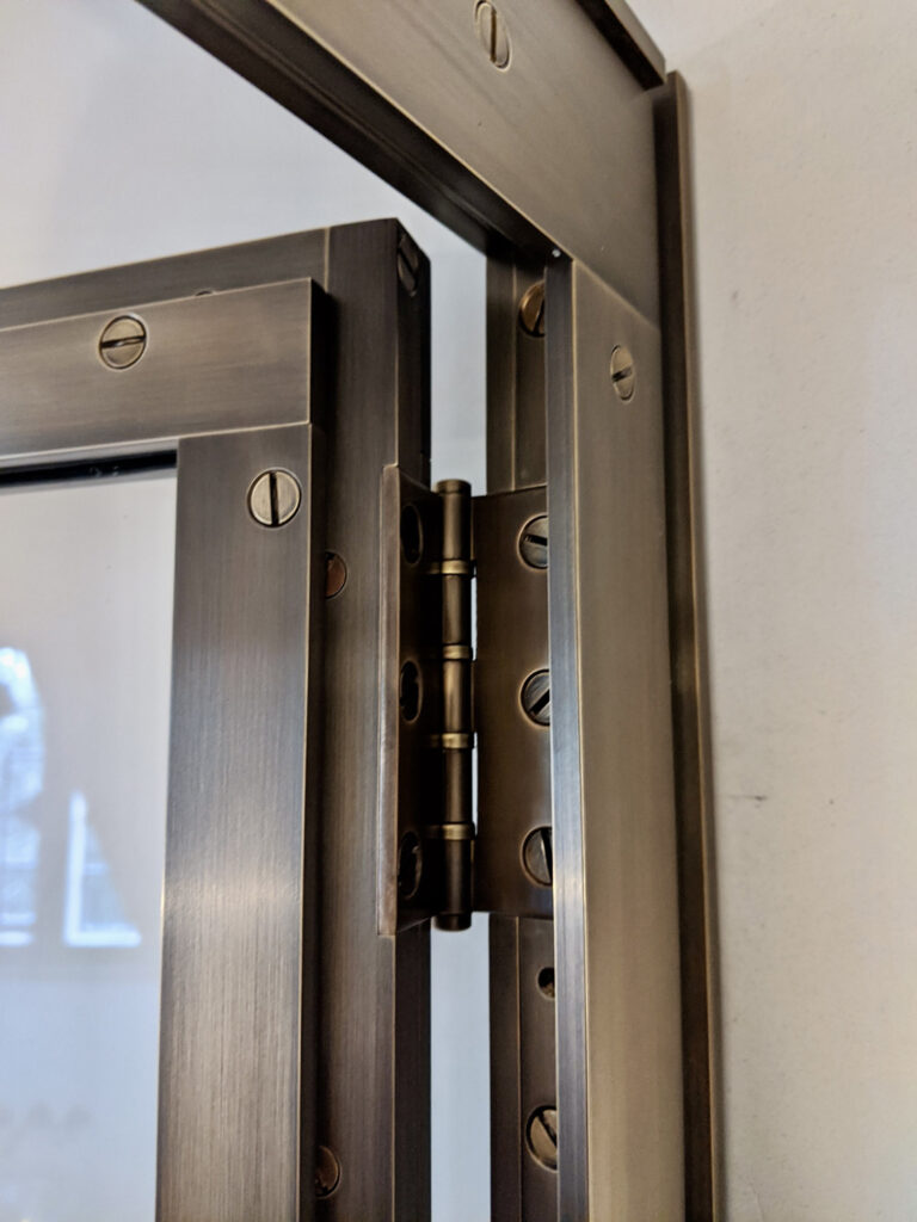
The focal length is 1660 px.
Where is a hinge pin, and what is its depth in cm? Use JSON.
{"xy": [456, 710], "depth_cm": 29.7}
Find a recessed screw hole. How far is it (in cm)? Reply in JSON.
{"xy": [410, 865], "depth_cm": 28.9}
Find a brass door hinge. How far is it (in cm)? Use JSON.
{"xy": [465, 707], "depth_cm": 29.8}
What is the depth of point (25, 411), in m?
0.323
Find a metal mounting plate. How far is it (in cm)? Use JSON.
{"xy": [503, 704], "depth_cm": 29.8}
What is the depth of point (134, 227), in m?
0.351
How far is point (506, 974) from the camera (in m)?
0.301
